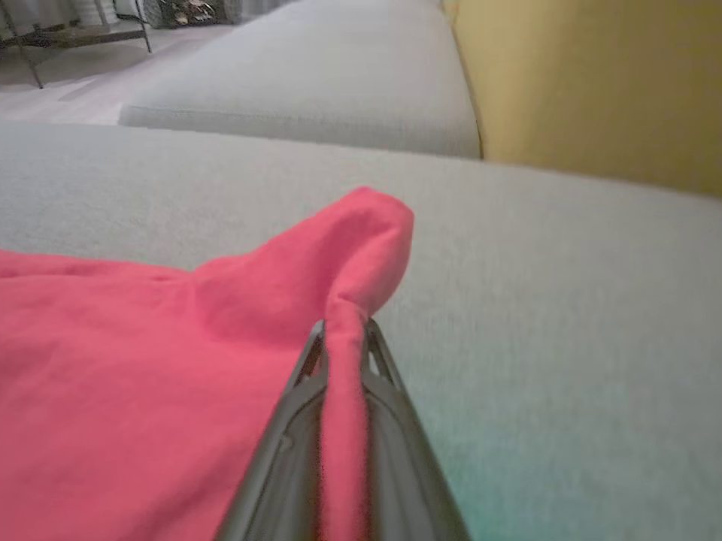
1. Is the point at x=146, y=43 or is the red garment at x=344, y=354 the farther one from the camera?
That's the point at x=146, y=43.
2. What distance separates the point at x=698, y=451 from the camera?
Estimated at 0.145 m.
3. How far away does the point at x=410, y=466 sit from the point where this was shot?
Depth: 0.060 m.
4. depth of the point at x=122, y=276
I'd say 0.147 m.
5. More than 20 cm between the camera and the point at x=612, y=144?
Yes.
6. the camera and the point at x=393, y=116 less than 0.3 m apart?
No.
